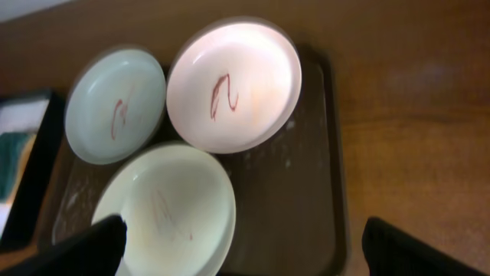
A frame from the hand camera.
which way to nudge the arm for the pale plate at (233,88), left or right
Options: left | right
left
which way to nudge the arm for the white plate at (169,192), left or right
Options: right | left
left
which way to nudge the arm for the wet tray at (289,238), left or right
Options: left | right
right
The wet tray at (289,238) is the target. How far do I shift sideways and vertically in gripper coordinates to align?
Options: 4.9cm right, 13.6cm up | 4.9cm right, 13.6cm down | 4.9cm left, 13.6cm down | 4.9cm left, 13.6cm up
4.9cm right, 13.6cm down
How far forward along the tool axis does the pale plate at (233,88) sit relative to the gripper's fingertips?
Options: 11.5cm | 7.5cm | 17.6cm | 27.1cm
27.1cm
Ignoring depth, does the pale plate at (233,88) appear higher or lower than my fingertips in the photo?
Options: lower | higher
higher
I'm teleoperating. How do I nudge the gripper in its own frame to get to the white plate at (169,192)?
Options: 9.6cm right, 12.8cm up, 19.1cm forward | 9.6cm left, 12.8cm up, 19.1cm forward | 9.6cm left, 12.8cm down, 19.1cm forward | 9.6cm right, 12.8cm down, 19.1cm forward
9.6cm left, 12.8cm down, 19.1cm forward
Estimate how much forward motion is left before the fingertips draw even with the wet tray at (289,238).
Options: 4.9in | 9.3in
4.9in
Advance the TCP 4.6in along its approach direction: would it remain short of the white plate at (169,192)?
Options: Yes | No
Yes
